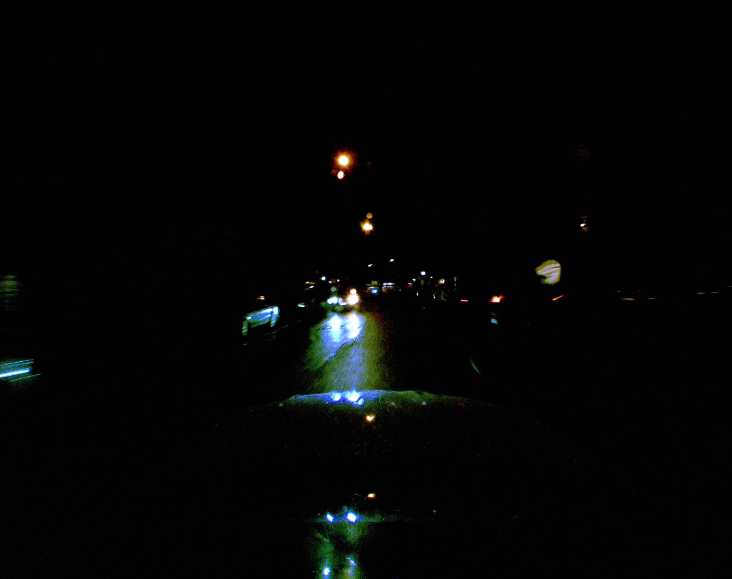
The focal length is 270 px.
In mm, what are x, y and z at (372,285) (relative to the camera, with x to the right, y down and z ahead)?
(163, -442, 46915)

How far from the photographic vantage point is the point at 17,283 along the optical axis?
7.76m

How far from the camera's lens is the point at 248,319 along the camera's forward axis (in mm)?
10316

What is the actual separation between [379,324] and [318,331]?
2479 mm

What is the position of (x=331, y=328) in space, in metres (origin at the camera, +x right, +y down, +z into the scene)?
(-1.50, 1.53, 10.43)

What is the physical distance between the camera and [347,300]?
2072 cm

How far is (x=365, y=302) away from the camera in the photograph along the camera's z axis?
4689 centimetres

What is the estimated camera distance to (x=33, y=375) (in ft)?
12.2

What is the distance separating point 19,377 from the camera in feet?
11.7

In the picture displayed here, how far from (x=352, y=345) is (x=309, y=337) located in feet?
6.63

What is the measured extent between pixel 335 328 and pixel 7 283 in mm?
9271

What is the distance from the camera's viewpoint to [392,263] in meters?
48.6

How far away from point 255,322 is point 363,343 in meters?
5.28

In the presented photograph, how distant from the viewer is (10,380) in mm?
3525

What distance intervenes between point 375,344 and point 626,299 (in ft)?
62.0

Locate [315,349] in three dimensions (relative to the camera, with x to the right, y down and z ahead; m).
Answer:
(-1.44, 1.57, 7.03)

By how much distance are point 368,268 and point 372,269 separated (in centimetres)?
62

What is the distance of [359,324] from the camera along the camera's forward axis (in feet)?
37.5
